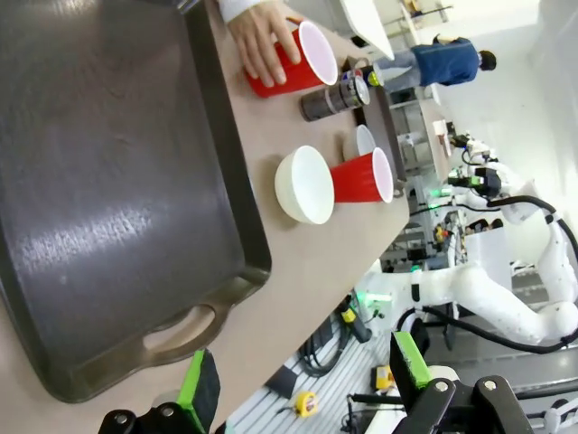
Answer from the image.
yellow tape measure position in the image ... (306,403)
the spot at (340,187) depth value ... 545 mm
